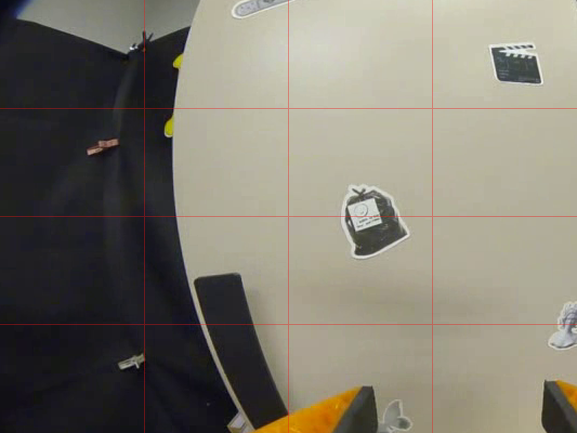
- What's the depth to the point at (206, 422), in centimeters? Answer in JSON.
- {"result_cm": 88.2}
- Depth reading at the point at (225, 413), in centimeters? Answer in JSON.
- {"result_cm": 88.6}
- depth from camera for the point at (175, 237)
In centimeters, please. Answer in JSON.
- {"result_cm": 91.1}
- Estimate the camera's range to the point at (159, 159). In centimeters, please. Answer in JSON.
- {"result_cm": 93.8}
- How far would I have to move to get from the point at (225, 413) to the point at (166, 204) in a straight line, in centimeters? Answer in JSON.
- {"result_cm": 65.9}
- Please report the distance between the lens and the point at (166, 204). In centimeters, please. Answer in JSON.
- {"result_cm": 92.2}
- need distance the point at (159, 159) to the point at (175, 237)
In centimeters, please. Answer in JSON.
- {"result_cm": 24.0}
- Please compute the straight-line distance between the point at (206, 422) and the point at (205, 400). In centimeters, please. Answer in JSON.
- {"result_cm": 7.9}
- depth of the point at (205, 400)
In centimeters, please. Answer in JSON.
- {"result_cm": 91.1}
